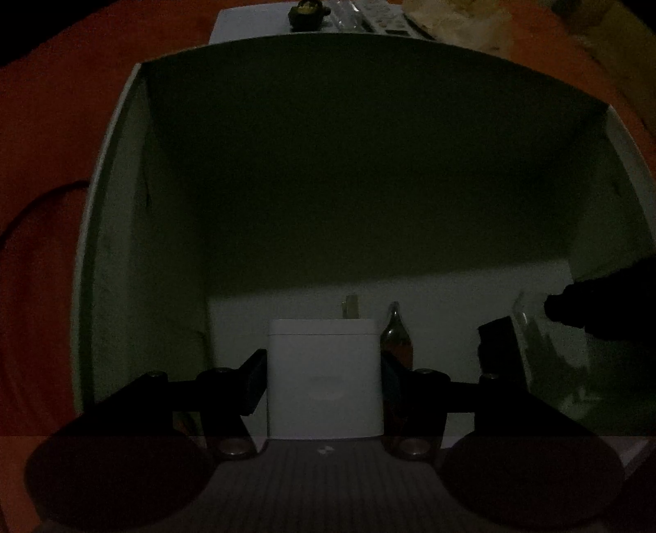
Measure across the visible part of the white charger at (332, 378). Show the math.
Actual span ≈ 4.6 cm
Endpoints: (267, 380), (380, 378)
Span in pixels = √((380 - 267)² + (380 - 378)²) = 113 px
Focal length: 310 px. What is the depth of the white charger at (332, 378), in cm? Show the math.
Distance from the camera = focal length · actual span / span in pixels = 310 · 4.6 / 113 = 12.6 cm
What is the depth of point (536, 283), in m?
0.247
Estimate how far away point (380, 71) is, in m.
0.153
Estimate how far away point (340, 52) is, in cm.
13.8
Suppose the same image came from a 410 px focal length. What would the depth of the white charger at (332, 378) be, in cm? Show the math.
Distance from the camera = focal length · actual span / span in pixels = 410 · 4.6 / 113 = 16.7 cm
